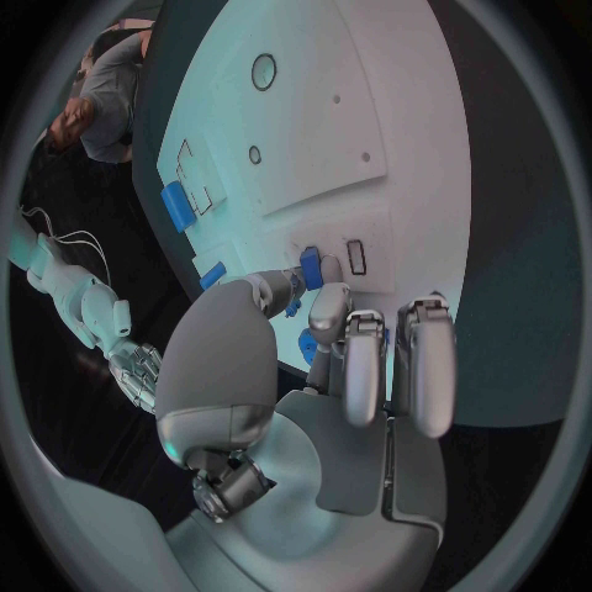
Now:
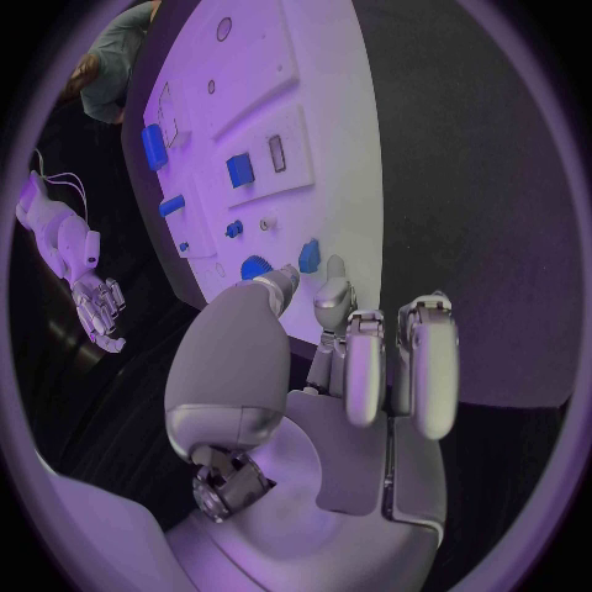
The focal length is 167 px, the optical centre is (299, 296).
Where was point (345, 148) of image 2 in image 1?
[432, 265]
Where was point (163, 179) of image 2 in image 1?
[191, 235]
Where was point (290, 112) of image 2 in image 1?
[378, 220]
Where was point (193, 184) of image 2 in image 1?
[234, 253]
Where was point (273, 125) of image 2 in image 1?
[353, 228]
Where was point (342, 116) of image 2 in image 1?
[434, 232]
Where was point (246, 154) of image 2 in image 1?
[314, 251]
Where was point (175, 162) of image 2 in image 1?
[207, 223]
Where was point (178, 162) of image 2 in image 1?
[210, 224]
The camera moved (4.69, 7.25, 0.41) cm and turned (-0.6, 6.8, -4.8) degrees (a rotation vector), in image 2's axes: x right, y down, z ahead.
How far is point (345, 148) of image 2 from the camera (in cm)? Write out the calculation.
In image 1: (432, 265)
Lens distortion: too large to triangulate
Estimated depth ~ 9.7 cm
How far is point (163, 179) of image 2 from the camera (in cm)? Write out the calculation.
In image 1: (191, 235)
Lens distortion: too large to triangulate
Estimated depth ~ 22.6 cm
